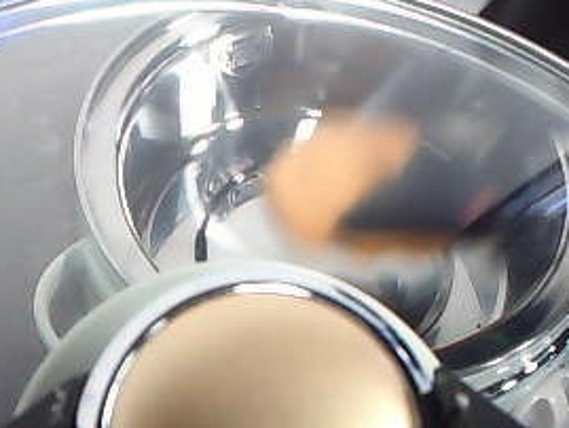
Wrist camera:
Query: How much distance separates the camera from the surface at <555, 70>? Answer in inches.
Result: 8.1
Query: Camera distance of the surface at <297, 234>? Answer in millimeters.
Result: 268
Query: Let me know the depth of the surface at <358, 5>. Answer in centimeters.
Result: 20.7
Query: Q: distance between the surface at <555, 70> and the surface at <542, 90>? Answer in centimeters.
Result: 0.5
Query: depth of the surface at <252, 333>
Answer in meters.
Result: 0.115
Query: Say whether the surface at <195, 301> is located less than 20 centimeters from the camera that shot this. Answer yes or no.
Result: yes
